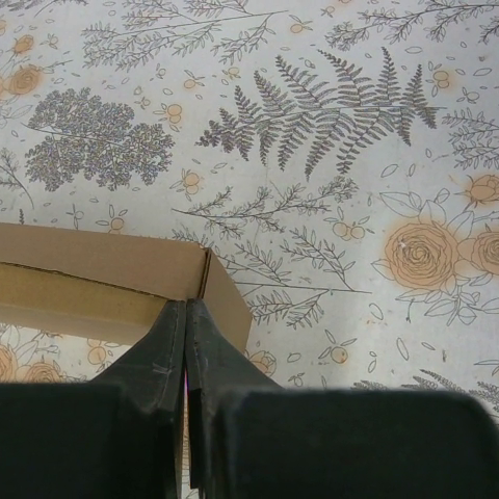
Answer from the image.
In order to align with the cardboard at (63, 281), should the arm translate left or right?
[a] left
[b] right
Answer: [a]
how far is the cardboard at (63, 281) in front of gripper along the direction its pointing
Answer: 0.7 inches
